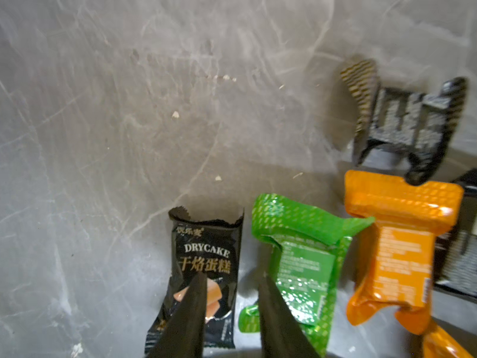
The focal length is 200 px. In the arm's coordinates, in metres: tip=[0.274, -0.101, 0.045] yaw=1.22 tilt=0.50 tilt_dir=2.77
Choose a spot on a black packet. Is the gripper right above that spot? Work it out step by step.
Black packet: pixel (208, 258)
Where the gripper would land: (228, 263)
Offset right in the image ≈ -0.013 m
Offset up in the image ≈ 0.003 m
Image right, in the arm's axes = (cos(yaw), sin(yaw)) = (cos(1.22), sin(1.22)) = (0.344, 0.939)
Image up, in the arm's axes = (-sin(yaw), cos(yaw)) = (-0.939, 0.344)
Move = offset right * image right + offset up * image up = -0.013 * (0.344, 0.939) + 0.003 * (-0.939, 0.344) = (-0.007, -0.011) m
Target = tip + move = (0.274, -0.101) + (-0.007, -0.011) = (0.267, -0.112) m
Length of the move = sqrt((-0.007)^2 + (-0.011)^2) = 0.013 m
Lined up (within 0.02 m)? 0.013 < 0.02, so yes
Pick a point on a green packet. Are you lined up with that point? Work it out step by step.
Green packet: pixel (302, 258)
Where the gripper would land: (228, 263)
Offset right in the image ≈ 0.044 m
Offset up in the image ≈ 0.003 m
Image right, in the arm's axes = (cos(yaw), sin(yaw)) = (cos(1.22), sin(1.22)) = (0.344, 0.939)
Image up, in the arm's axes = (-sin(yaw), cos(yaw)) = (-0.939, 0.344)
Move = offset right * image right + offset up * image up = 0.044 * (0.344, 0.939) + 0.003 * (-0.939, 0.344) = (0.012, 0.042) m
Target = tip + move = (0.274, -0.101) + (0.012, 0.042) = (0.286, -0.059) m
Length of the move = sqrt(0.012^2 + 0.042^2) = 0.044 m
Lined up (within 0.02 m)? 0.044 >= 0.02, so no
